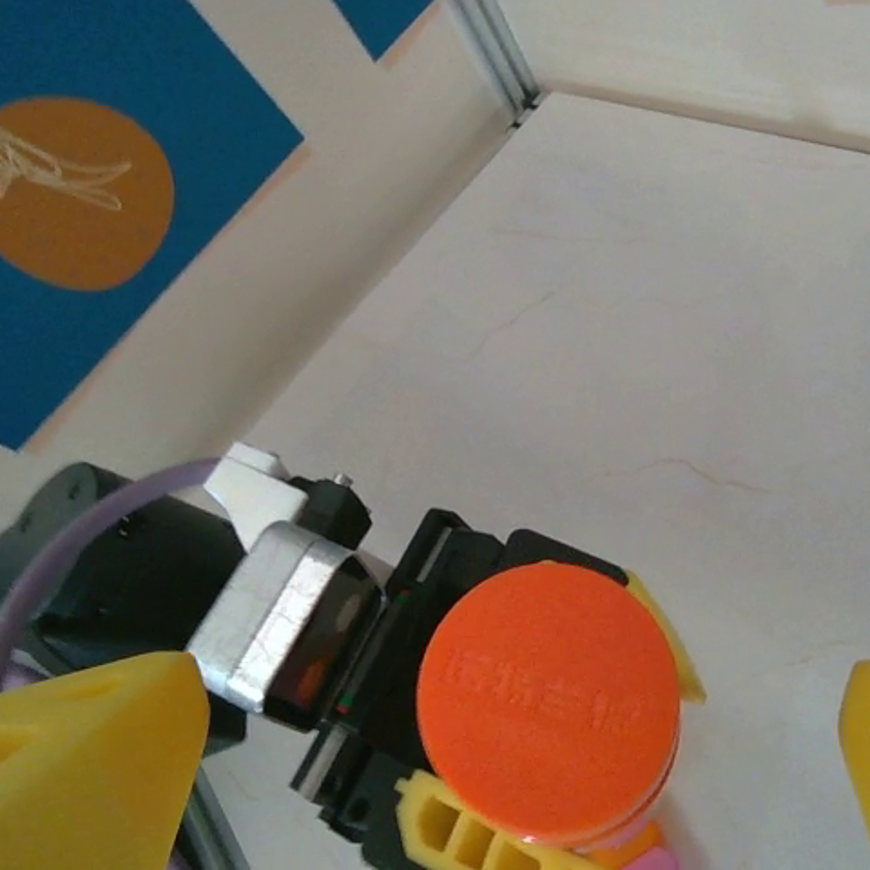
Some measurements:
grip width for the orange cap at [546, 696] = 0.049 metres
